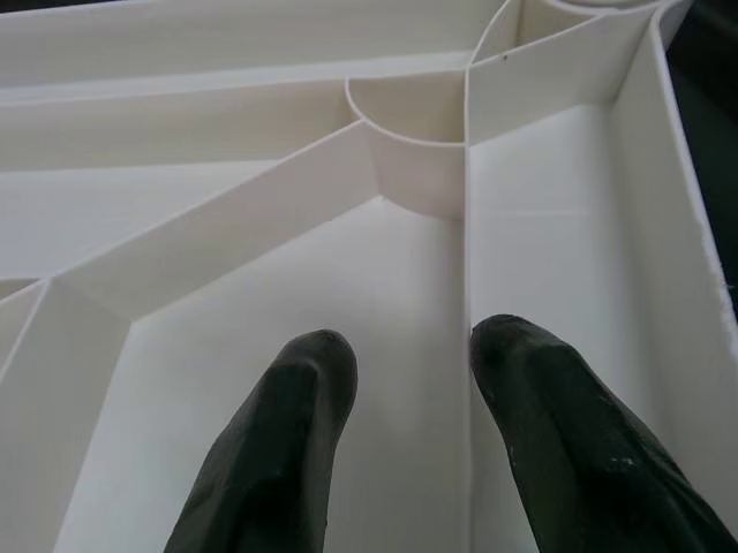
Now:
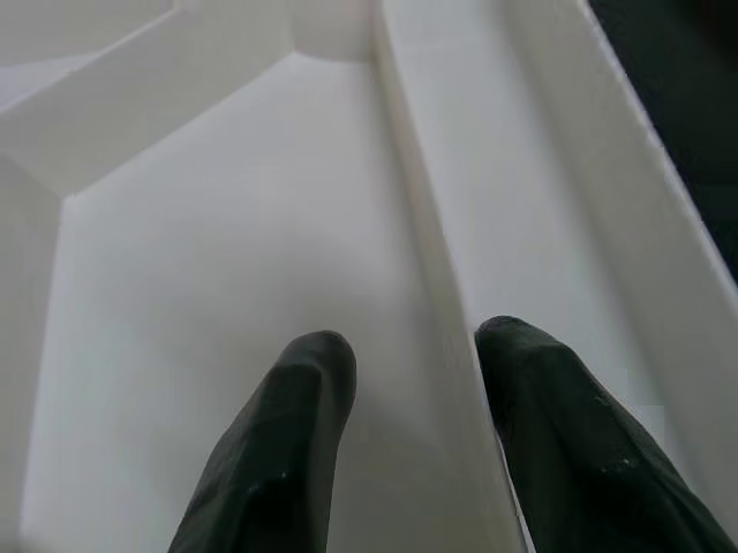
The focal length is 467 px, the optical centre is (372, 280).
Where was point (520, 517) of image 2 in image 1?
on the gripper
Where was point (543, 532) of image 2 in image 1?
on the gripper
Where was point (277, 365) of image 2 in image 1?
on the gripper
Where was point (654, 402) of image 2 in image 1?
hidden
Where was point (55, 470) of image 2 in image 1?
out of view
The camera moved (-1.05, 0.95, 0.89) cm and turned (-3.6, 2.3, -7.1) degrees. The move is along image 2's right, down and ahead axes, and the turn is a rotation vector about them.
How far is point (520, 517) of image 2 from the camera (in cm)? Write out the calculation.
Match in image 1: it moves with the camera, so can't triangulate
Depth ≈ 8.1 cm
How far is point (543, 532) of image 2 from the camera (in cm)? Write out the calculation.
Match in image 1: it moves with the camera, so can't triangulate
Depth ≈ 6.8 cm
